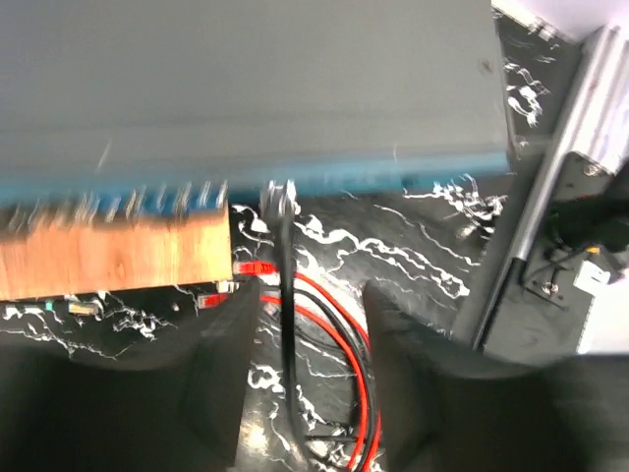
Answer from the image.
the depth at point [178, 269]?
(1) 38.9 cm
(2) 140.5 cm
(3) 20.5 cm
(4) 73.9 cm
1
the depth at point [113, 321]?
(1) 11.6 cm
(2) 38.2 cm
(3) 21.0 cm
2
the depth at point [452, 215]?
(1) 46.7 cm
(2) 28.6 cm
1
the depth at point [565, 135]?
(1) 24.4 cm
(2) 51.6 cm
2
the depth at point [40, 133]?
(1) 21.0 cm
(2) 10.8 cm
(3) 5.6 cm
2
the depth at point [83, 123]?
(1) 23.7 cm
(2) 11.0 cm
2
